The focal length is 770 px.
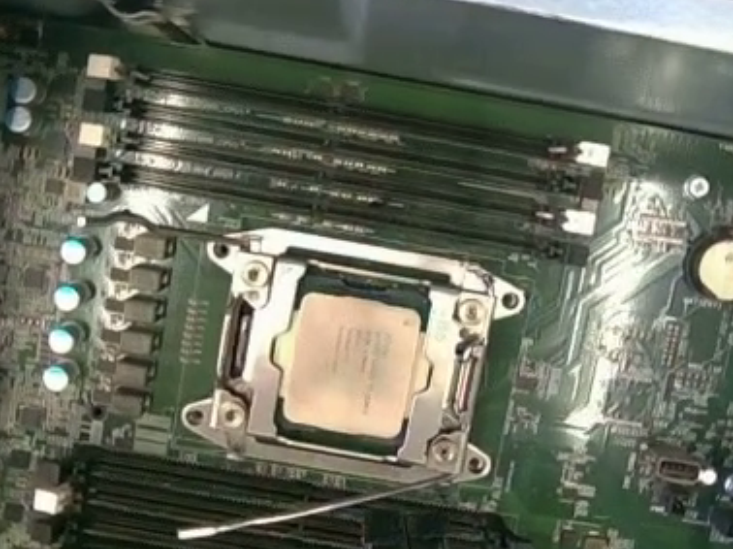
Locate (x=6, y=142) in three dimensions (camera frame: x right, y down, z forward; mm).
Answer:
(-114, -42, 240)

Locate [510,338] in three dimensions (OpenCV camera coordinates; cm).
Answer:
(4.7, 2.1, 25.2)

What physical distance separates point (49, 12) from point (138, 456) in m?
0.144

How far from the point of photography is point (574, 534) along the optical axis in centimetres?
26.1

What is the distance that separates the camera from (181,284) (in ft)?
0.809

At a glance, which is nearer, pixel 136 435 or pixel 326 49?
pixel 326 49

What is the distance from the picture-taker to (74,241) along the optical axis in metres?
0.237

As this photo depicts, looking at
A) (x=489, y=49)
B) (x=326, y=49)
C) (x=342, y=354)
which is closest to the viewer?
(x=489, y=49)

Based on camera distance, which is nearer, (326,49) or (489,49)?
(489,49)

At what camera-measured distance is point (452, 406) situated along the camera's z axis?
0.816 feet

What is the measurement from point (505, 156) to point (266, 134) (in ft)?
0.247

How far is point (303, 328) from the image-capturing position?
0.242m

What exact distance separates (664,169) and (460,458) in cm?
11.4

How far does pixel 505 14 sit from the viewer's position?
0.098 metres

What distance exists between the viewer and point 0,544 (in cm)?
25.7

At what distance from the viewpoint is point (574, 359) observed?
0.253 m

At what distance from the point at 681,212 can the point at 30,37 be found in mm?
214
